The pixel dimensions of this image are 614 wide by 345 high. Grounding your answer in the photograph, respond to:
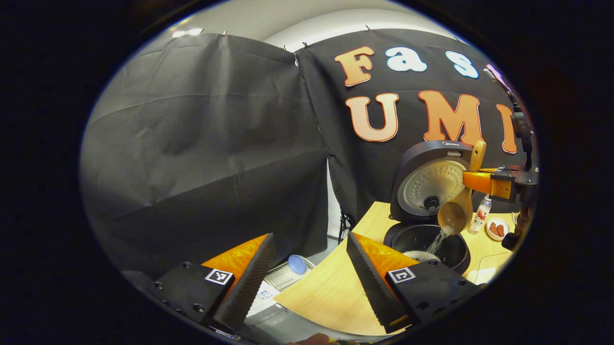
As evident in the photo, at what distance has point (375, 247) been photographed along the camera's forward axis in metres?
0.107

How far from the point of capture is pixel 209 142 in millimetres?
492

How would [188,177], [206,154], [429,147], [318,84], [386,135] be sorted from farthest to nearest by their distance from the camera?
[318,84], [386,135], [206,154], [188,177], [429,147]

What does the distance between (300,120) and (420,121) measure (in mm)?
716

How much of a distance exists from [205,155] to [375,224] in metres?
0.792

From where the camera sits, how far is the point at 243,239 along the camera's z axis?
2.008ft

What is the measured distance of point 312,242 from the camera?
124.5 centimetres

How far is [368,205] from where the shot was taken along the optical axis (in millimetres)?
1066

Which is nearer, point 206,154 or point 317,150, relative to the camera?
point 206,154

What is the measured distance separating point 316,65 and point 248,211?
1.220 metres

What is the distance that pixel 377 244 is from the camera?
11.1 cm

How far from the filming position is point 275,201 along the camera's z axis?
74.9 centimetres

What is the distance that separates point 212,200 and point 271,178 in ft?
0.984

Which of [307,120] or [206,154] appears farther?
[307,120]

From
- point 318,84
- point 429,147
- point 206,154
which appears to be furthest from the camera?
point 318,84

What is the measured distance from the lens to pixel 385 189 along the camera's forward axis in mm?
884

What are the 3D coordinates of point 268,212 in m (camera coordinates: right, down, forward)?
(-0.196, 0.212, 0.725)

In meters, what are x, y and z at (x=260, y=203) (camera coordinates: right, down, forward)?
(-0.217, 0.148, 0.671)

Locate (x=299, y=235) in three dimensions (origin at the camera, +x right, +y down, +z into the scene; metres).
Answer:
(-0.061, 0.511, 1.059)

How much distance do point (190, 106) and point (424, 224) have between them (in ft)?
3.021

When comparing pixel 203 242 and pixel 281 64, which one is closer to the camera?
pixel 203 242

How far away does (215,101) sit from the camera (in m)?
0.500

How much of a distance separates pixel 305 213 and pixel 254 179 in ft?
1.727
